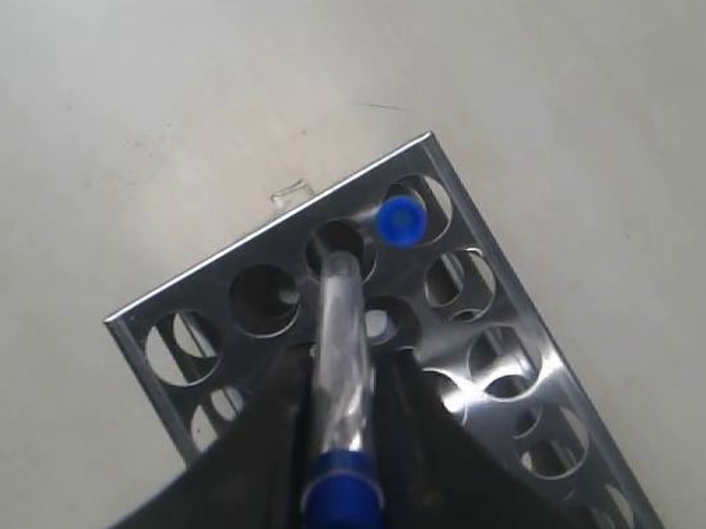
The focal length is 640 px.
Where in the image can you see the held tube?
[343,345]

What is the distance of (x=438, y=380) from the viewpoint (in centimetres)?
18.9

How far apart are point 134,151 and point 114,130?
0.012 metres

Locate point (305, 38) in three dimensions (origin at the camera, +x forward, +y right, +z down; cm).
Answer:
(26.7, -2.0, -9.6)

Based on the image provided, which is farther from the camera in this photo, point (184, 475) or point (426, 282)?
point (426, 282)

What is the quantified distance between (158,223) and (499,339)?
0.150m

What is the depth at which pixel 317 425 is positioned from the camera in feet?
0.332

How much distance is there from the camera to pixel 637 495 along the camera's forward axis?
19.0 centimetres

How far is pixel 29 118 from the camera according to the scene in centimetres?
26.1

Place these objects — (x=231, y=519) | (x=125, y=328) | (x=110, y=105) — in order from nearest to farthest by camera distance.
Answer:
(x=231, y=519) < (x=125, y=328) < (x=110, y=105)

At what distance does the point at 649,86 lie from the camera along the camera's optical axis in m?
0.277

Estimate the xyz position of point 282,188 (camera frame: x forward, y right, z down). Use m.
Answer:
(0.268, -0.030, -0.032)

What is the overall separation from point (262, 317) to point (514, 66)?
0.164 metres

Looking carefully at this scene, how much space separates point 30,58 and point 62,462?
6.52 inches

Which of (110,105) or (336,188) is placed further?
(110,105)

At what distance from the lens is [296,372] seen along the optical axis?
0.345ft

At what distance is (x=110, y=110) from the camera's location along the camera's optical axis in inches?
10.33

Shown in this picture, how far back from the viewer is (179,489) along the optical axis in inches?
2.91
